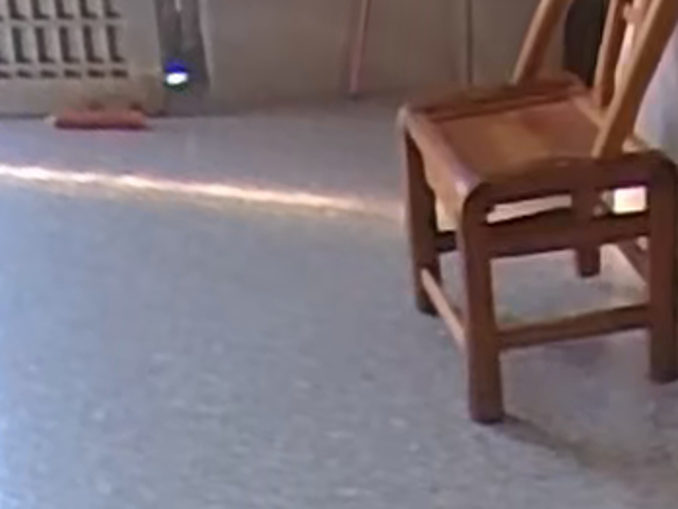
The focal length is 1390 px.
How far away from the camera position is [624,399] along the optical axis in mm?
1649

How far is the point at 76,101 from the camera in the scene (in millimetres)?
2506

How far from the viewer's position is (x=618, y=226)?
158.8cm

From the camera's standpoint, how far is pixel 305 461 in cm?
155.8

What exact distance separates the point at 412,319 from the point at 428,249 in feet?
0.320

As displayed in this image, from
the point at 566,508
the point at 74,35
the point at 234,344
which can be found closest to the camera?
the point at 566,508

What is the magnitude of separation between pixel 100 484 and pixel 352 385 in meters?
0.336

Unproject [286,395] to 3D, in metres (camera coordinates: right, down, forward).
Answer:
(-0.064, 0.168, 1.679)

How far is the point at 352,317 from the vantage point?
182.0 cm

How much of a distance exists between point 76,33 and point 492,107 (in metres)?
1.018

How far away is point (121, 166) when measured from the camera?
8.194 ft

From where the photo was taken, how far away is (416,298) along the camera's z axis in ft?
6.098

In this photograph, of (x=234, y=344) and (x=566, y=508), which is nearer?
(x=566, y=508)

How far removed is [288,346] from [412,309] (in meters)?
0.180

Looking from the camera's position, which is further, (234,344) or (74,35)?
(74,35)

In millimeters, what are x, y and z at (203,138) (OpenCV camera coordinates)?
(-254, -216, 2574)

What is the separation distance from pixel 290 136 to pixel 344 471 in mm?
1186

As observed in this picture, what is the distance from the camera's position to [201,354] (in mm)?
1775

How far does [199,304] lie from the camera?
6.241ft

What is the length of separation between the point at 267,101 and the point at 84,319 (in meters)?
0.877

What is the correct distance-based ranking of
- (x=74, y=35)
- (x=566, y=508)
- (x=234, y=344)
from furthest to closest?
(x=74, y=35) > (x=234, y=344) > (x=566, y=508)

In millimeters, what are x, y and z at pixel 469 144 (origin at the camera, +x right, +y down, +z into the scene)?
(152, -130, 1638)
